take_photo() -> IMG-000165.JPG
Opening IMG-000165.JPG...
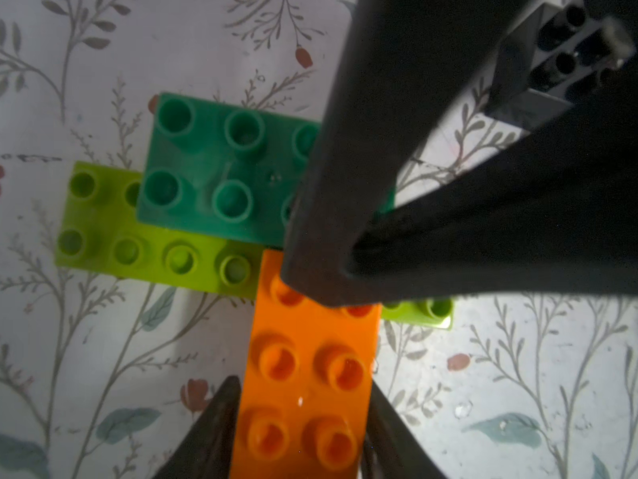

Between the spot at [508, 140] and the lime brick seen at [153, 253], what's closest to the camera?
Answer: The lime brick seen at [153, 253].
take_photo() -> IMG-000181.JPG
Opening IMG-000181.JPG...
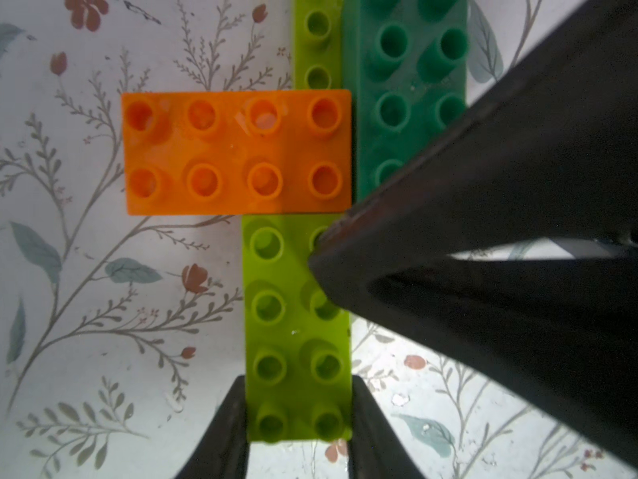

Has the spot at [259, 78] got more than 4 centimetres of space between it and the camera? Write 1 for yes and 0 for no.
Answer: 1
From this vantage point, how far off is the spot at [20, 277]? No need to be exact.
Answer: 10 centimetres.
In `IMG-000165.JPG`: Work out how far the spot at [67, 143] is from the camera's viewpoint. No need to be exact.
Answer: 9 centimetres.
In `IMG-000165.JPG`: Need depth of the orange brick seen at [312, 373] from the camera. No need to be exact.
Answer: 7 centimetres.
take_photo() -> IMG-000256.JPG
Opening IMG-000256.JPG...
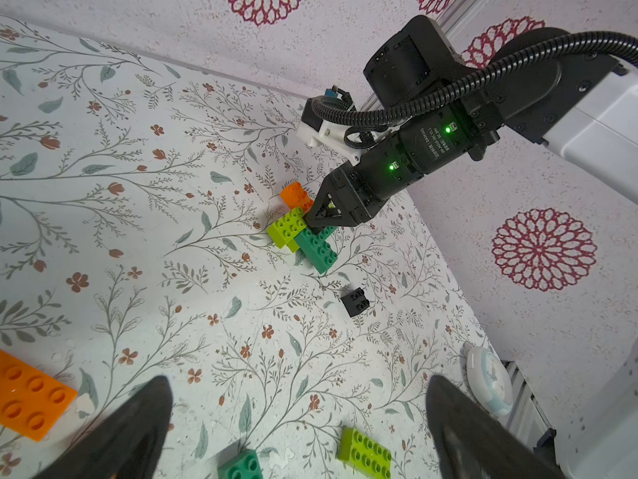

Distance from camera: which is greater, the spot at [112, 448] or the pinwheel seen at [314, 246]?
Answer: The pinwheel seen at [314, 246].
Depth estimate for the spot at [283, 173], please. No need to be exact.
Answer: 47 centimetres.
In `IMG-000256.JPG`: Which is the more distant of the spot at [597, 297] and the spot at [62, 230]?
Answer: The spot at [597, 297].
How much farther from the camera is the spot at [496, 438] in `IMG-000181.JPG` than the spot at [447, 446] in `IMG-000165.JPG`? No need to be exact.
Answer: 2 centimetres.
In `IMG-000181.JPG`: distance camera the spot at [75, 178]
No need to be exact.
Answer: 10 centimetres.
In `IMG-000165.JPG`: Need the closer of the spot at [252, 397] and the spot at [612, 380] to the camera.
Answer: The spot at [252, 397].
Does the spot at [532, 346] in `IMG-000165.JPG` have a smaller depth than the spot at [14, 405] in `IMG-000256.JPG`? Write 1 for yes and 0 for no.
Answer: 1
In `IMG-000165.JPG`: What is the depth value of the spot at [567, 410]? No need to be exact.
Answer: 11 centimetres.
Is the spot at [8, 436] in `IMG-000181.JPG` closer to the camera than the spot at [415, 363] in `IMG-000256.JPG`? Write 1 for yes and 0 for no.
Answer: 1
